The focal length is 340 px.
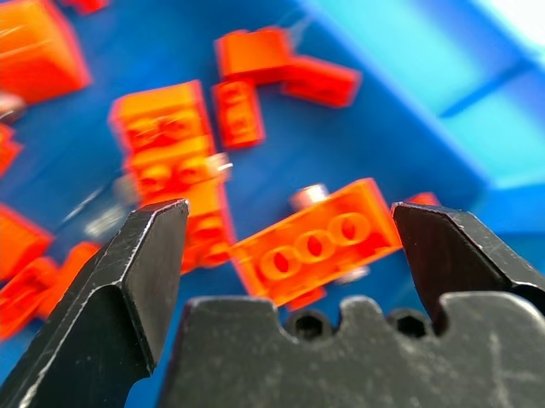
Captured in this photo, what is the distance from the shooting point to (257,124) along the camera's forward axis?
163mm

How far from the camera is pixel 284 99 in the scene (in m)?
0.17

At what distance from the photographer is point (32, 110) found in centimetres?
15.6

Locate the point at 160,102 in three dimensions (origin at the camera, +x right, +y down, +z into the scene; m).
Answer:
(-0.044, -0.042, 0.137)

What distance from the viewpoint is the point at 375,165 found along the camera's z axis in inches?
6.49

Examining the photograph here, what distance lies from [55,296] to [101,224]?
3.5 centimetres

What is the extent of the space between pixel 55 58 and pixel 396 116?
0.515 ft

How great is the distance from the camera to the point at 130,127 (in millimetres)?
135

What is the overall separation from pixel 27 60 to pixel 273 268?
5.23 inches

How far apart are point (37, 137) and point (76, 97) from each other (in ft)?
0.08

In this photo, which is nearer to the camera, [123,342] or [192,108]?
[123,342]

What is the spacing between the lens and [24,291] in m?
0.13

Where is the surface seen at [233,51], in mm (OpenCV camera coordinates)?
(-16, -70, 152)

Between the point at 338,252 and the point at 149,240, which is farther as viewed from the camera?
the point at 338,252

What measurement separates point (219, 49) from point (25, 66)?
84mm

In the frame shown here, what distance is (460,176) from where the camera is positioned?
0.16m

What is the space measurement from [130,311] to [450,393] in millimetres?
52

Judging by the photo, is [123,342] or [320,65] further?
[320,65]

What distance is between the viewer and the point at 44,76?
0.15m

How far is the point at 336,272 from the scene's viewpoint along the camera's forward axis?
133mm

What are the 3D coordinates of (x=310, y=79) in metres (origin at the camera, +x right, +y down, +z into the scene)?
(0.020, -0.058, 0.157)
